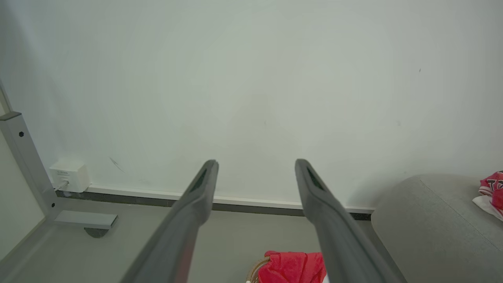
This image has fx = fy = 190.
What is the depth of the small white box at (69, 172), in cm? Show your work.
Physical span ≈ 10.1 cm
Opposite edges: (69, 191), (70, 161)
Span in the image = √((70 − 69)² + (191 − 161)²) = 30 px
Distance = focal length × physical span / span in the image = 190 × 10.1 / 30 = 64.0 cm
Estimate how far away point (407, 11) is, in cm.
45.3
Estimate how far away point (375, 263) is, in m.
0.054
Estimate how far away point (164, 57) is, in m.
0.485
